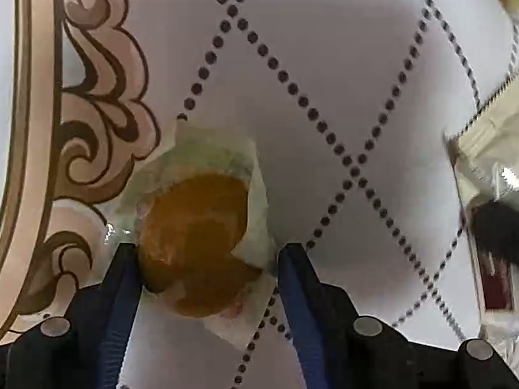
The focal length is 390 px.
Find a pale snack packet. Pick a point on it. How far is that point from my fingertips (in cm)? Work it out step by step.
Where the fingertips would meet: at (205, 251), depth ≈ 13.1 cm
Pale snack packet: at (192, 156), depth ≈ 10.1 cm
Forward = object depth − fingertip depth = 10.1 − 13.1 = -3.0 cm
Right of the fingertips ≈ -0.3 cm
Down from the fingertips ≈ -3.3 cm
Straight-line distance = √(forward² + right² + down²) = √((-3.0)² + (-0.3)² + (-3.3)²) = 4.5 cm
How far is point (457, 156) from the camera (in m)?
0.113
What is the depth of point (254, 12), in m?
0.097
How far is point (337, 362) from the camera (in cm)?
6.8
